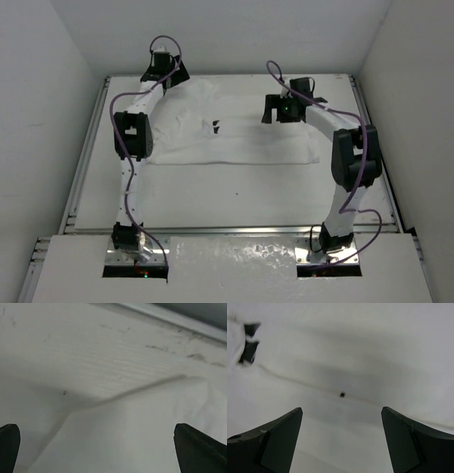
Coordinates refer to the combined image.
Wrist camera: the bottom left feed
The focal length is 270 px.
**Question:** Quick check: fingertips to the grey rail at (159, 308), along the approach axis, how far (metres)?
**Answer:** 0.136 m

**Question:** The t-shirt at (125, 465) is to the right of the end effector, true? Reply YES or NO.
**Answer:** YES

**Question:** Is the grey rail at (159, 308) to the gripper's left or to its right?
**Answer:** right

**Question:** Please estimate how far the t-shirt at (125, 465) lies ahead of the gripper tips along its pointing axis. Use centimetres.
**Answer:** 1.2 cm

